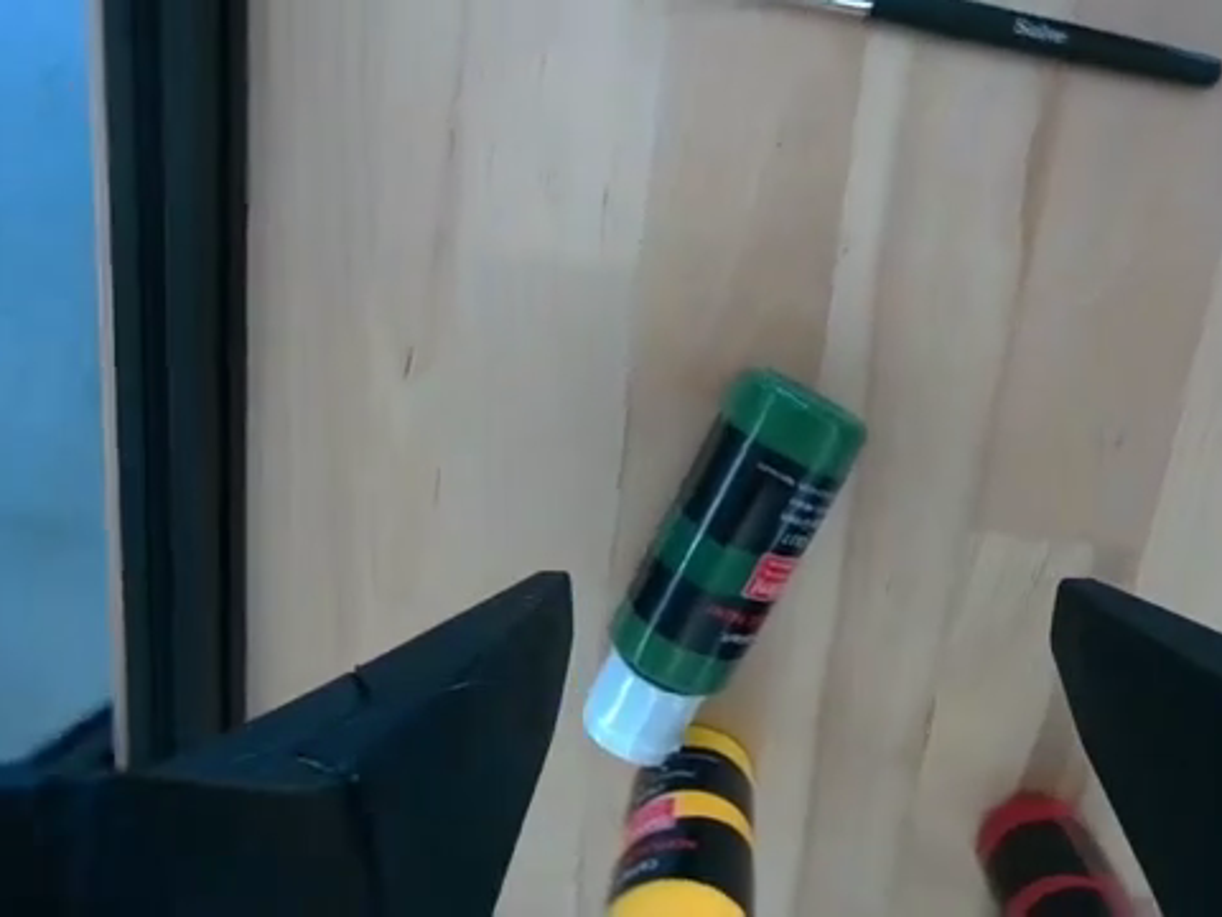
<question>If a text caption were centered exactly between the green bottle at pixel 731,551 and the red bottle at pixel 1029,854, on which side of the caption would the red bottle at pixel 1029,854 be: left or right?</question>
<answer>Right</answer>
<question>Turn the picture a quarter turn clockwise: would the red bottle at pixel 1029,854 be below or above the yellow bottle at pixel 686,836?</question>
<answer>Below</answer>
